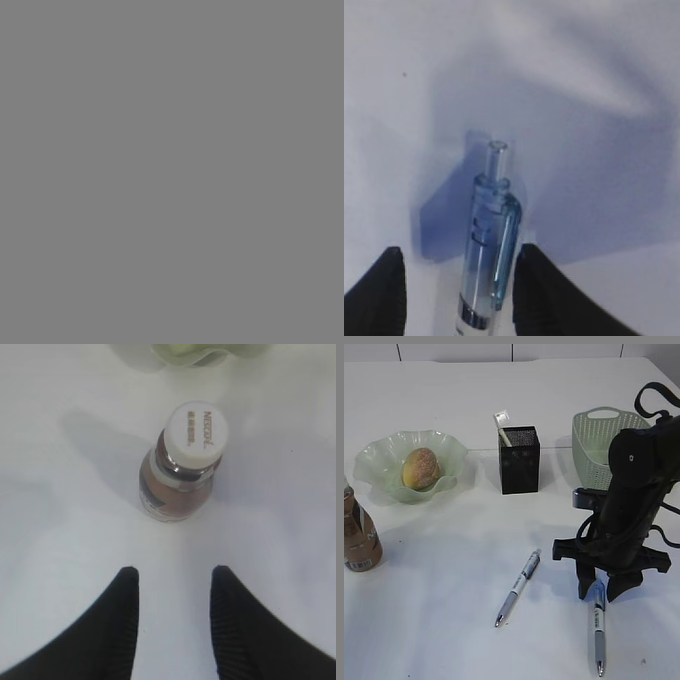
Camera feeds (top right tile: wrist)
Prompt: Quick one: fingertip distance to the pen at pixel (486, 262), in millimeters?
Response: Looks like 10 millimeters.

